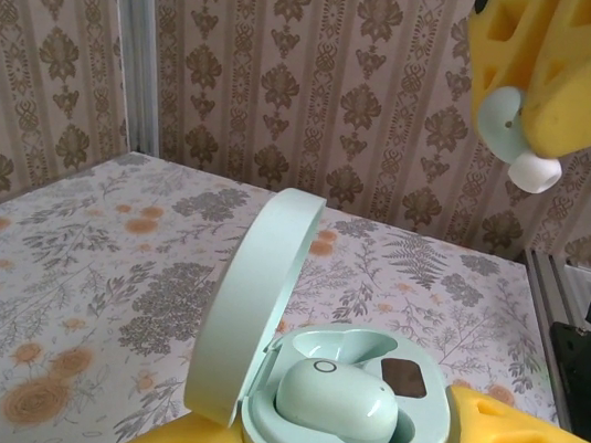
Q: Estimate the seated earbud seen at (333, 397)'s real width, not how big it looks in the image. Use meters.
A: 0.013 m
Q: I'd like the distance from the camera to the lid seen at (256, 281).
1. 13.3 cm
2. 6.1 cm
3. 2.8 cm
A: 2
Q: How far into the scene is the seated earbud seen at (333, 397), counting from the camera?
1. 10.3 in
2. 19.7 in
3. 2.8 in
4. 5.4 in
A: 3
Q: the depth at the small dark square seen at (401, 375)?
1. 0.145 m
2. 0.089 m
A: 2
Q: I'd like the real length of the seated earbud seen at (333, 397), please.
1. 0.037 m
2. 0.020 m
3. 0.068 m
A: 2
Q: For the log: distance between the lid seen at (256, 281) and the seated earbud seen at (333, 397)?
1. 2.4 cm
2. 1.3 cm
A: 1
